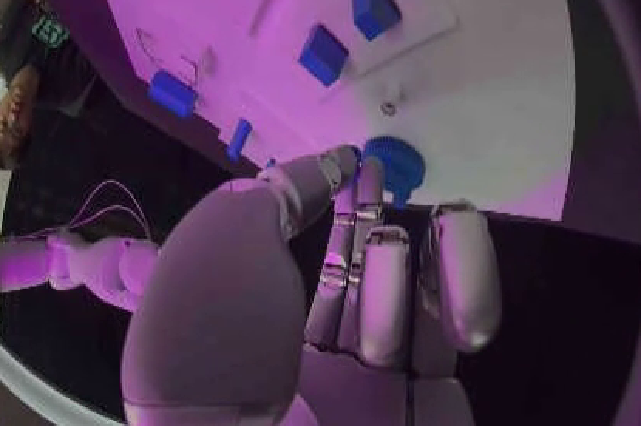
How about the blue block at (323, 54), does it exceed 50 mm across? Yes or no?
No.
